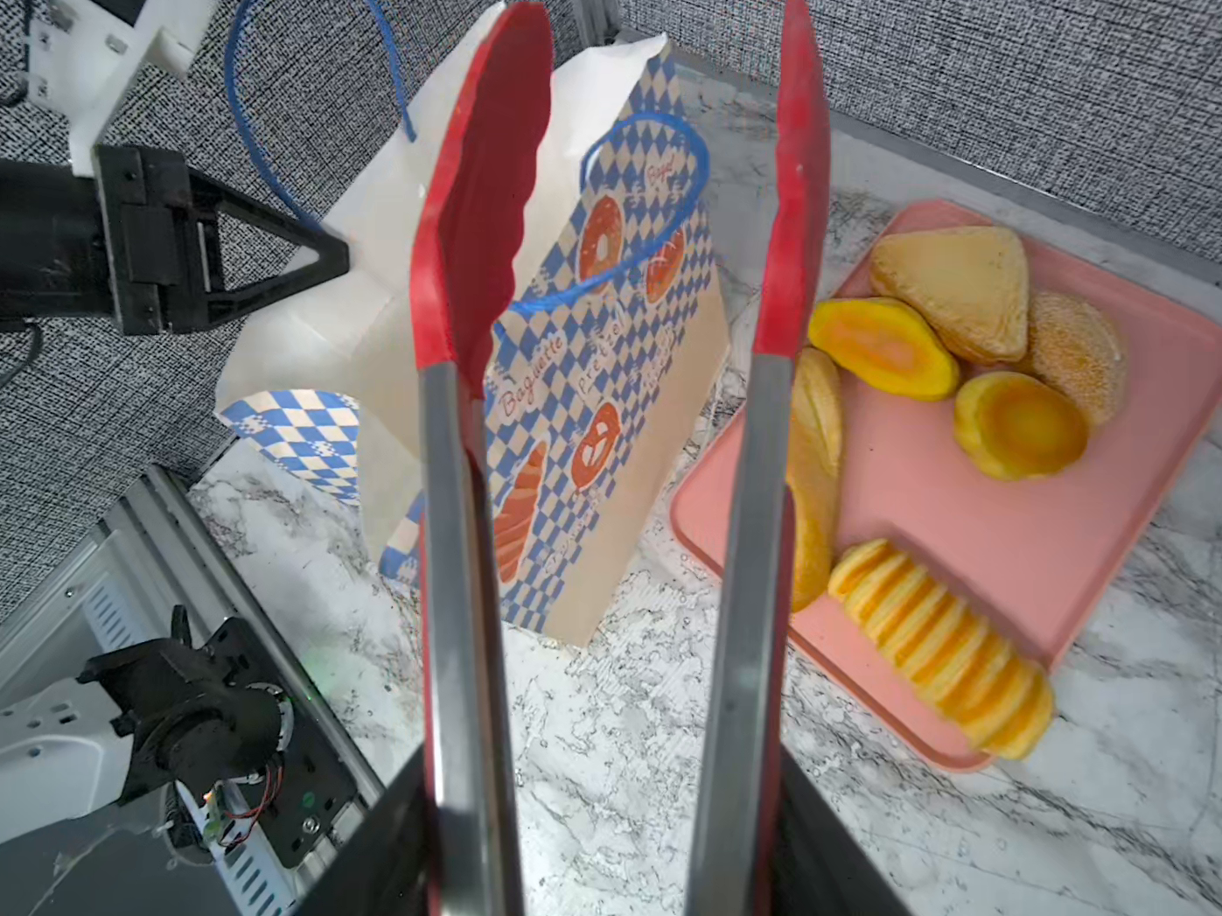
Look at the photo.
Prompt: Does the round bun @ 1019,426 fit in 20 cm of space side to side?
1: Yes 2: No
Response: 1: Yes

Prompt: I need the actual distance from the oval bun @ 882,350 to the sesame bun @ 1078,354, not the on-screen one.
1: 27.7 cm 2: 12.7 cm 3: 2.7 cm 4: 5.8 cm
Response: 2: 12.7 cm

